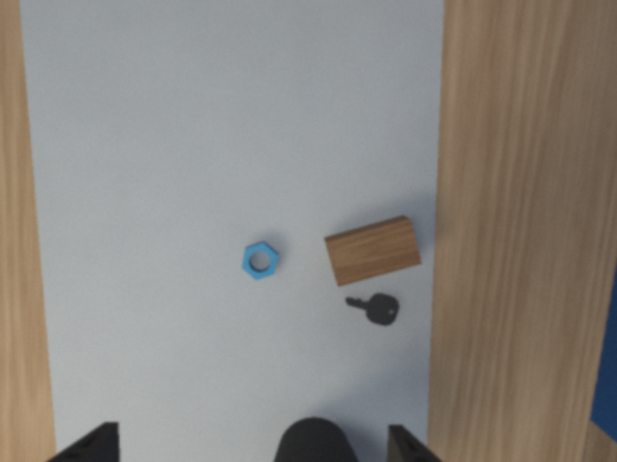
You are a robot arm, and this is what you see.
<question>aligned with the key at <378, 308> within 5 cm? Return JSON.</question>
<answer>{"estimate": false}</answer>
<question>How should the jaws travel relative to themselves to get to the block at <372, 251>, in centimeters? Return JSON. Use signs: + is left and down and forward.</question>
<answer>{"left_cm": -6.9, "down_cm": -0.6, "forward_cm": 27.4}</answer>
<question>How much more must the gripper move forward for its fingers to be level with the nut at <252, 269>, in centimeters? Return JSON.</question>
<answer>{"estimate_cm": 29.1}</answer>
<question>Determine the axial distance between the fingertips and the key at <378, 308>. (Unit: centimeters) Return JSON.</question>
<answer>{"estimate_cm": 29.9}</answer>
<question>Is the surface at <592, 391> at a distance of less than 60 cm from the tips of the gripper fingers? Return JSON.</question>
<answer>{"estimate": true}</answer>
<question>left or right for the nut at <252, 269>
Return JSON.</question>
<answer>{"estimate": "left"}</answer>
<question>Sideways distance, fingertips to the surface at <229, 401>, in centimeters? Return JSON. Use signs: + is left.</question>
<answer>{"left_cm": 4.1}</answer>
